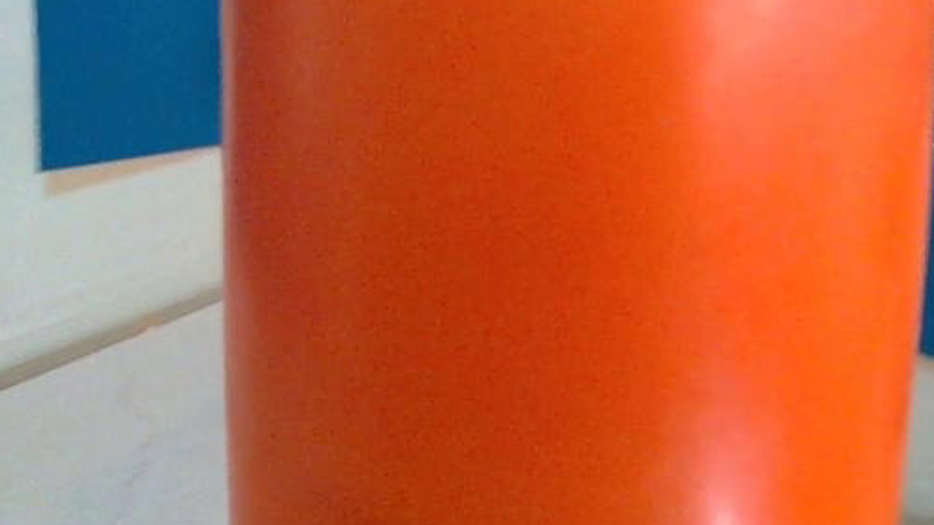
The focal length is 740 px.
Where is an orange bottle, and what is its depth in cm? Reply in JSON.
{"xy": [580, 152], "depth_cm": 4.5}
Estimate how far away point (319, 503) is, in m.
0.049
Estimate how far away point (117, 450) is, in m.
0.433
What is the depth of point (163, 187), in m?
0.540
